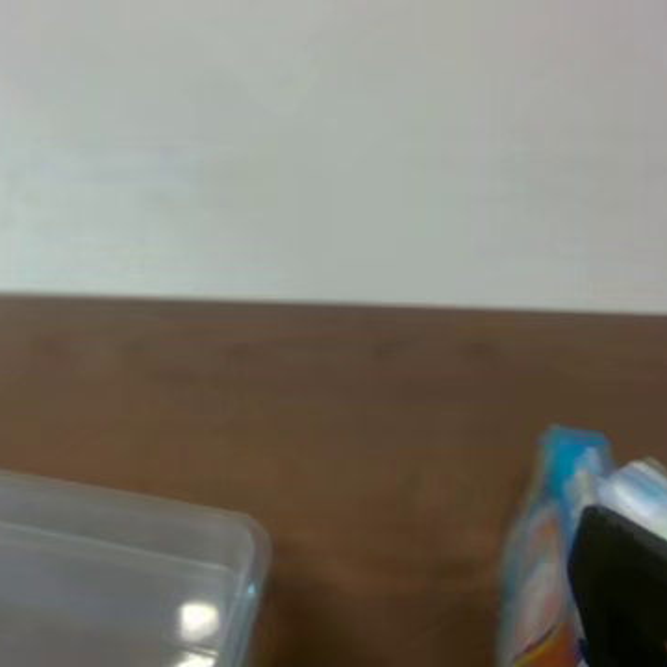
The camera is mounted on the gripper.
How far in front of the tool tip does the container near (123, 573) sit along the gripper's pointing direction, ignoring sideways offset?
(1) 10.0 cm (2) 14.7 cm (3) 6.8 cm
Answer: 2
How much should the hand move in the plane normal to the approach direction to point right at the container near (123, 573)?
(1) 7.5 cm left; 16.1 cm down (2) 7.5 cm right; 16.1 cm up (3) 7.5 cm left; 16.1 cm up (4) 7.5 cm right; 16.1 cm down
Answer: 1
